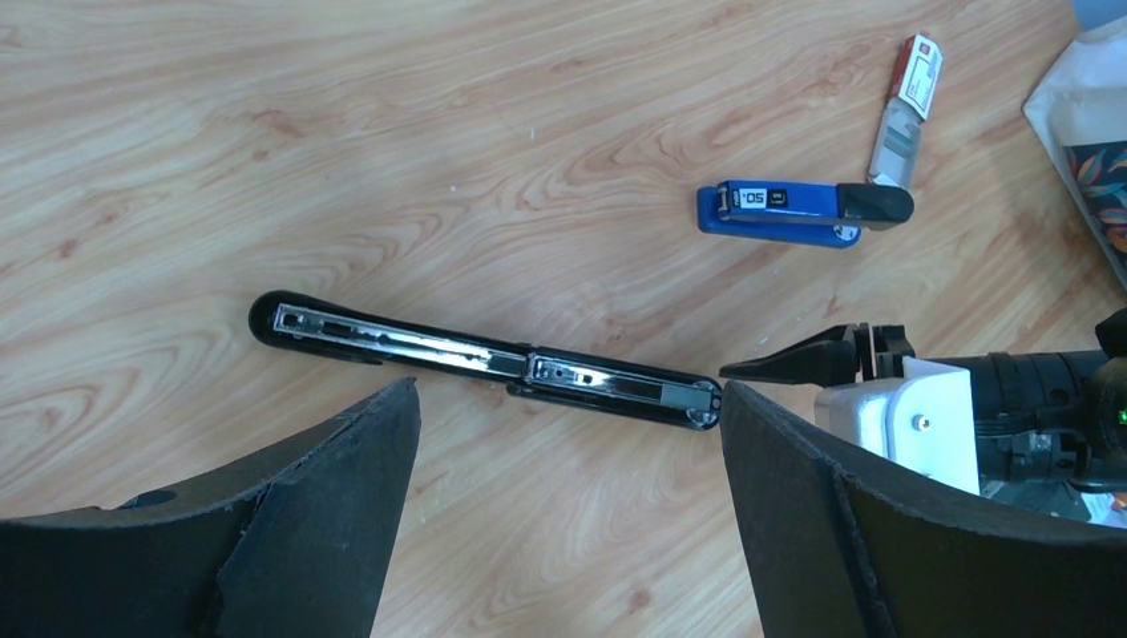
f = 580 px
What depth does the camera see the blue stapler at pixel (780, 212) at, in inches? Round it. approximately 15 inches
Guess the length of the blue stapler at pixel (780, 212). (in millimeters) approximately 150 millimeters
